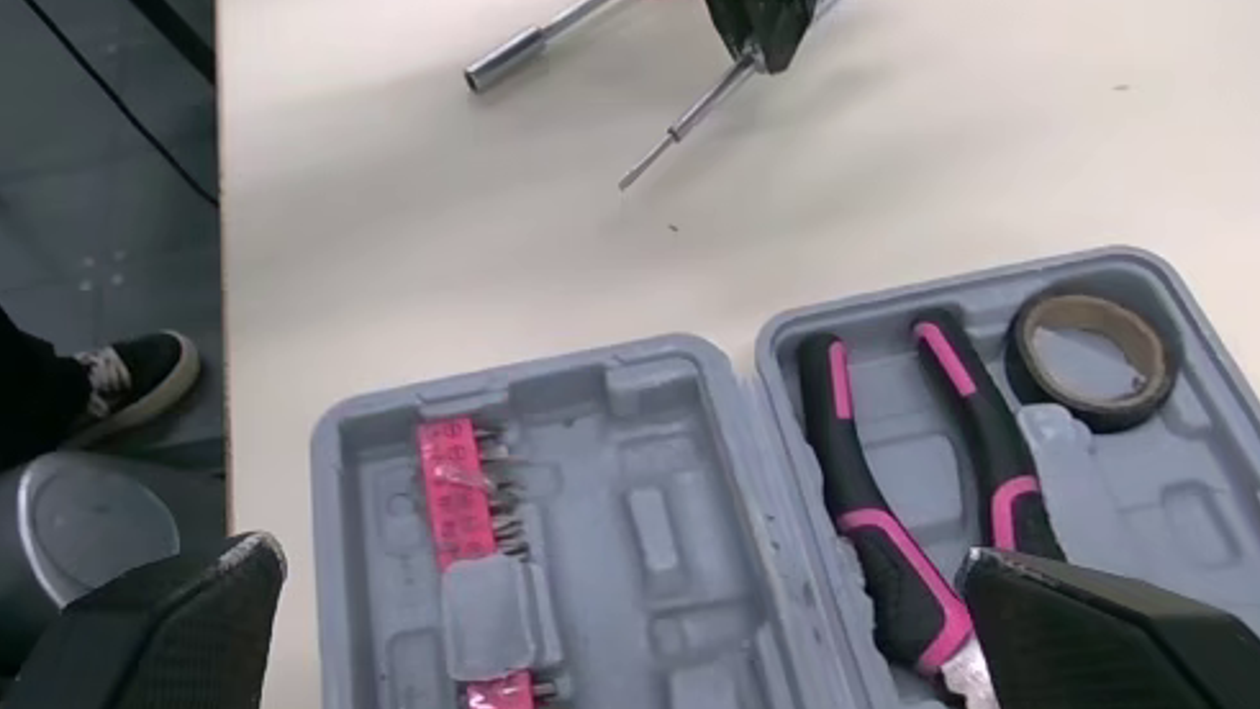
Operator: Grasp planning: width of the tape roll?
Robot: 1.7 inches
